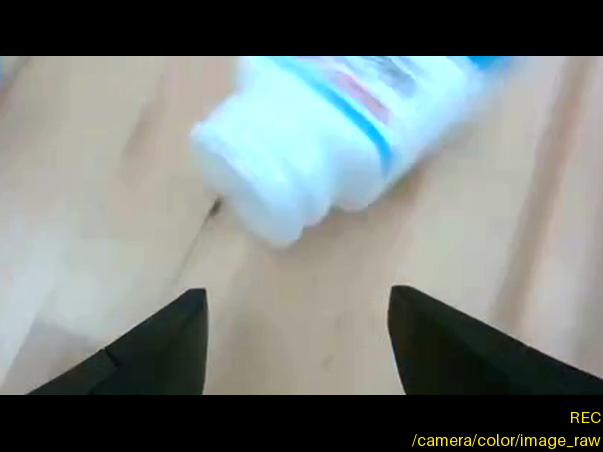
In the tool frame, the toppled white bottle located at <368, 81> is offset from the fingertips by 0.02 metres to the right, 0.05 metres up and 0.02 metres forward.
